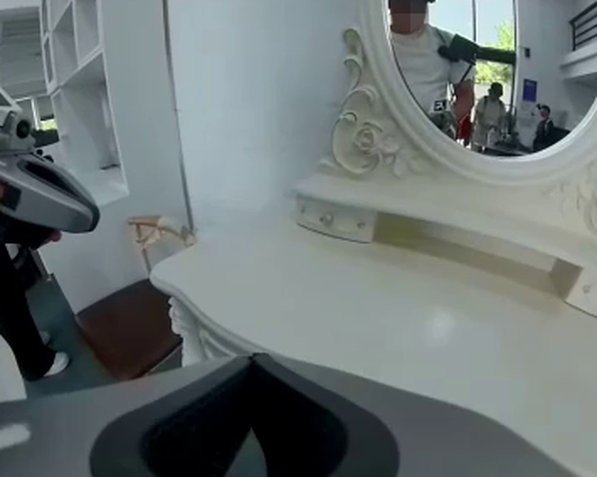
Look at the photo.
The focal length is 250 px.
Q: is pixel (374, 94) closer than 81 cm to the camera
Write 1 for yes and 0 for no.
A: 1
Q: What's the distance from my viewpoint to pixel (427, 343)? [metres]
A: 0.32 m.
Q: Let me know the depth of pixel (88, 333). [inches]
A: 26 in.
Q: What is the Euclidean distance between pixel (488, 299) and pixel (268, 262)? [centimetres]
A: 40 cm.
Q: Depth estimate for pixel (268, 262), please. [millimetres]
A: 470 mm.
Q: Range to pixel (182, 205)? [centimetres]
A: 104 cm.
